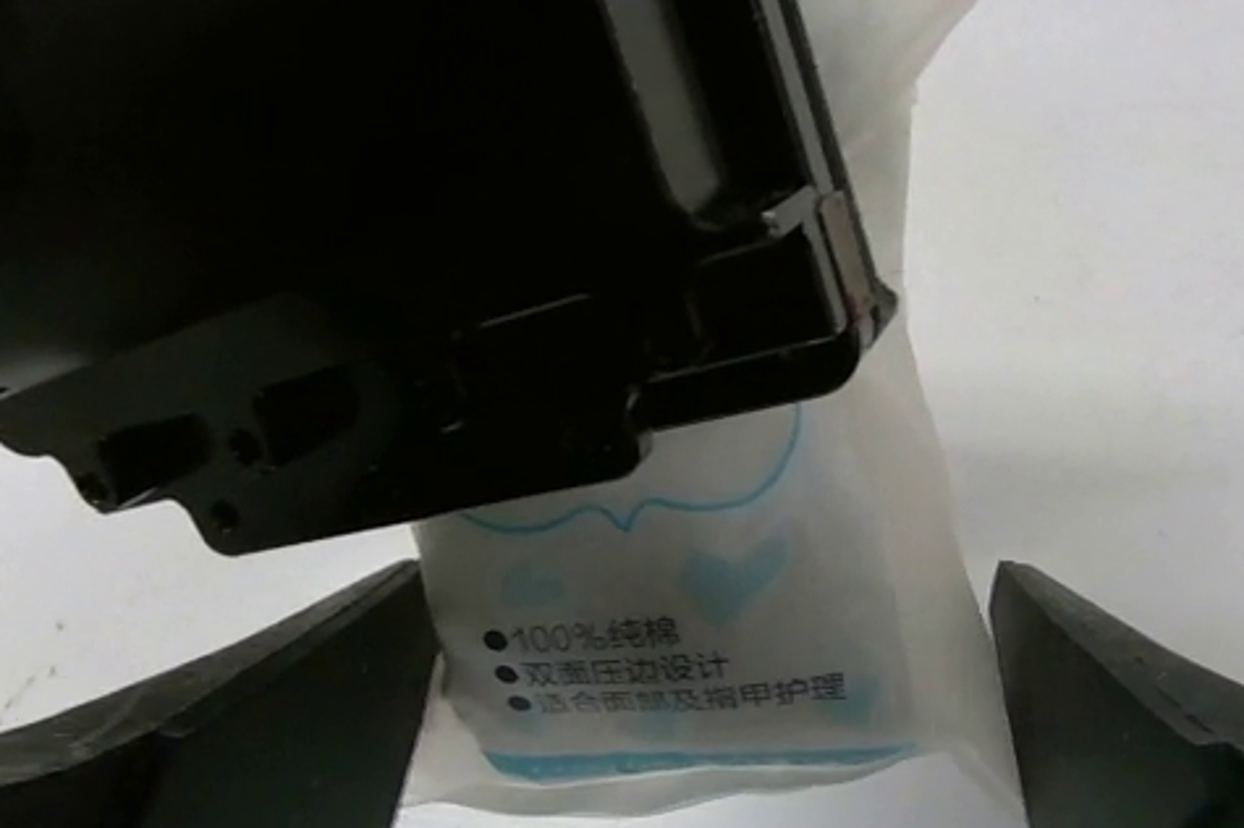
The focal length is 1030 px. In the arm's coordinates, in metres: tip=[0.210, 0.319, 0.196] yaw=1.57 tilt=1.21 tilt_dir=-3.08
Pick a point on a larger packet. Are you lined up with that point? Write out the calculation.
Larger packet: pixel (742, 617)
Going straight down, the gripper lands at: (711, 590)
Gap right in the image: about 0.008 m
Gap up in the image: about -0.008 m
Image right, in the arm's axes = (cos(yaw), sin(yaw)) = (cos(1.57), sin(1.57)) = (0.001, 1.000)
Image up, in the arm's axes = (-sin(yaw), cos(yaw)) = (-1.000, 0.001)
Move = gap right * image right + gap up * image up = 0.008 * (0.001, 1.000) + (-0.008) * (-1.000, 0.001) = (0.008, 0.008) m
Target = tip + move = (0.210, 0.319) + (0.008, 0.008) = (0.218, 0.327) m
Length of the move = sqrt(0.008^2 + 0.008^2) = 0.011 m
Lined up (within 0.02 m)? 0.011 < 0.02, so yes
